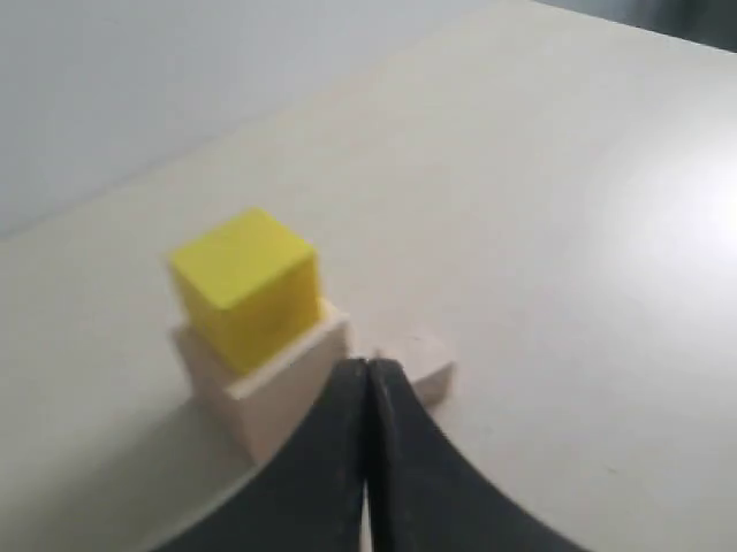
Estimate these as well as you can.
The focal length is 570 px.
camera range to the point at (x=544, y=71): 76.5 cm
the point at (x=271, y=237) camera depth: 31.8 cm
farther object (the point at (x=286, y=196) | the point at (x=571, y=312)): the point at (x=286, y=196)
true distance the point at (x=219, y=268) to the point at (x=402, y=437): 23.1 cm
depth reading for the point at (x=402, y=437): 8.5 cm
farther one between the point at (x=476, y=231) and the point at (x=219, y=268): the point at (x=476, y=231)
